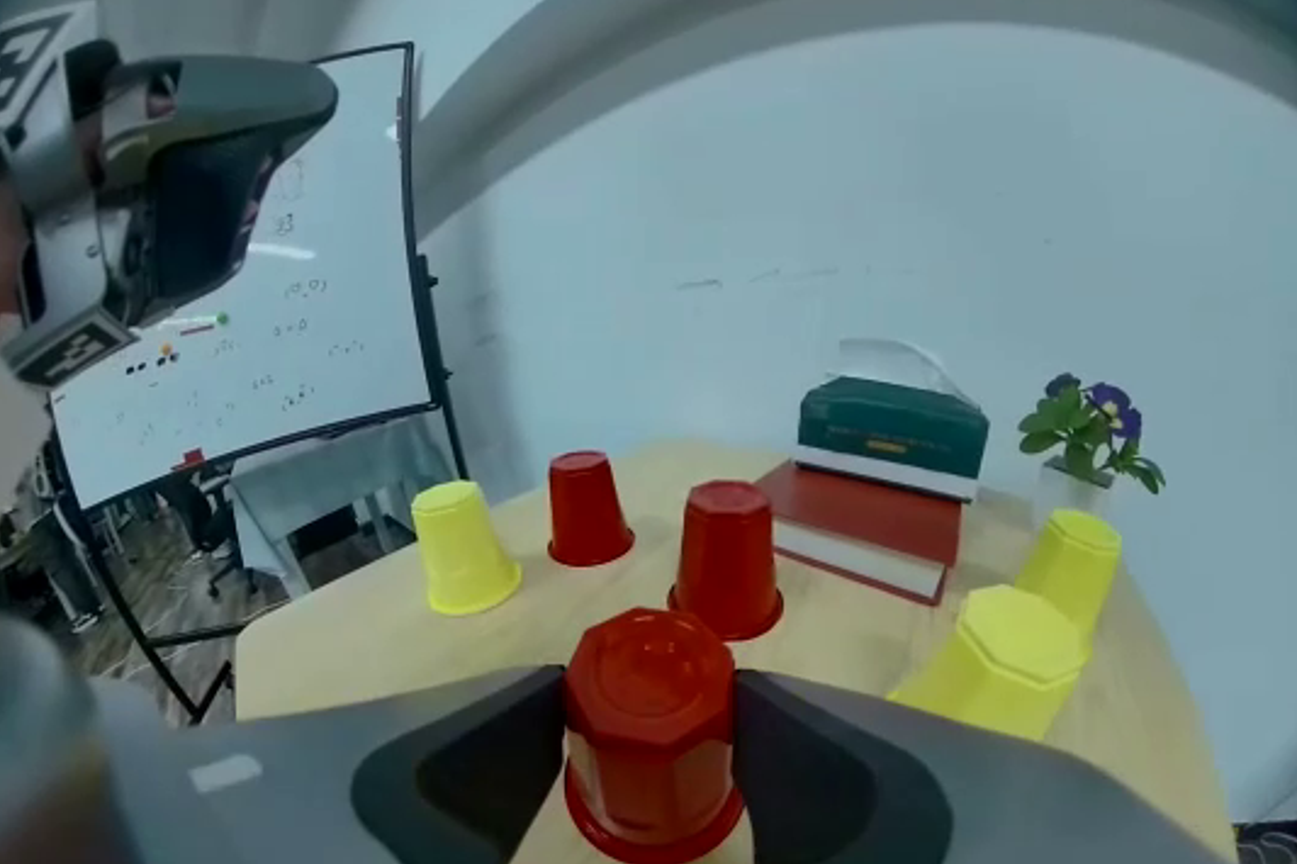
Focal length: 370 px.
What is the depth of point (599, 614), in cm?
22.6
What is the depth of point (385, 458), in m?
1.050
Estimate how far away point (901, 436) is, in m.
0.262
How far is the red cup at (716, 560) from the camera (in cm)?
20.1
